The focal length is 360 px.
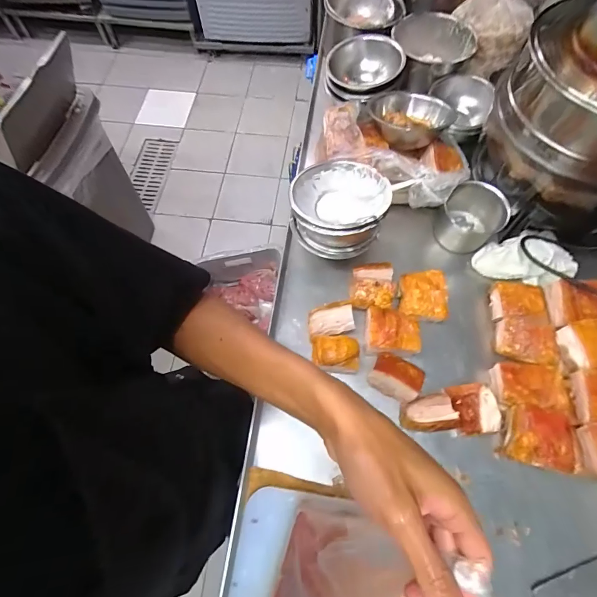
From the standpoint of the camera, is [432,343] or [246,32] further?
[246,32]

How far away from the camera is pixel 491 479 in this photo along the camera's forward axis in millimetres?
566

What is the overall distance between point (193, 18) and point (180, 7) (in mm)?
82

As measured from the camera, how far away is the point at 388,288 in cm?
63.7

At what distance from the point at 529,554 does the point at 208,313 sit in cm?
58.8

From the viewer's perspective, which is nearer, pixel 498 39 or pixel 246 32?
pixel 498 39

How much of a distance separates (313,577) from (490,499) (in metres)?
0.35

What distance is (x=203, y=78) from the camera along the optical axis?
7.476 ft

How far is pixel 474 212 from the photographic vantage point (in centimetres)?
73.5

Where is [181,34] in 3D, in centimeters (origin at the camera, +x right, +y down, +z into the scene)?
(-73.9, -166.4, 224.6)

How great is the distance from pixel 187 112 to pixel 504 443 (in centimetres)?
227.7

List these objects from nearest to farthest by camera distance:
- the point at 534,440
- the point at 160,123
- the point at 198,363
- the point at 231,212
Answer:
1. the point at 198,363
2. the point at 534,440
3. the point at 231,212
4. the point at 160,123

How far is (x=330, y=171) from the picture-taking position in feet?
2.22

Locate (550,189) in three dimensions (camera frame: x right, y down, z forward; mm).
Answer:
(445, -192, 630)

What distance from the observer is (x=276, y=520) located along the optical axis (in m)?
0.52

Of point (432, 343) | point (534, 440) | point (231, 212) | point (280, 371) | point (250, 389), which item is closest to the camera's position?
point (280, 371)

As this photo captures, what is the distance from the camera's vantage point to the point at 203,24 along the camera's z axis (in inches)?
85.43

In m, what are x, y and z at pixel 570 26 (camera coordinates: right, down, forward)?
(0.417, -0.417, 0.547)

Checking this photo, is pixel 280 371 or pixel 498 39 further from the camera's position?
pixel 498 39

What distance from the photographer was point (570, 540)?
530 mm

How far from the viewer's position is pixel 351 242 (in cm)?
63.2

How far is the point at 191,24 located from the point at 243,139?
82.4cm

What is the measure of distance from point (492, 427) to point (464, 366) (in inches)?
4.74
